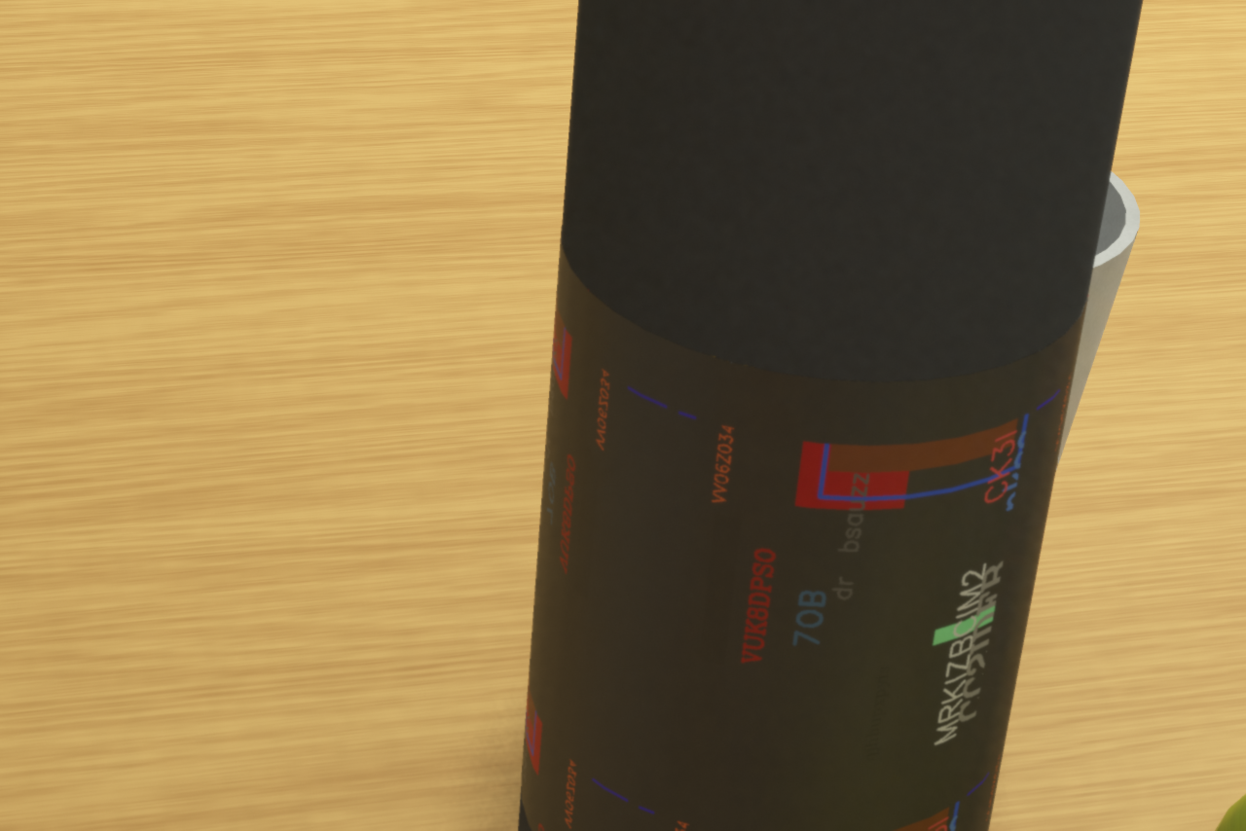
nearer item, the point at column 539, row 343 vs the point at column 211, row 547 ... The point at column 211, row 547
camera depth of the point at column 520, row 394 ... 70.4 cm
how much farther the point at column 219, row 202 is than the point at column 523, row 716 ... 20.7 cm
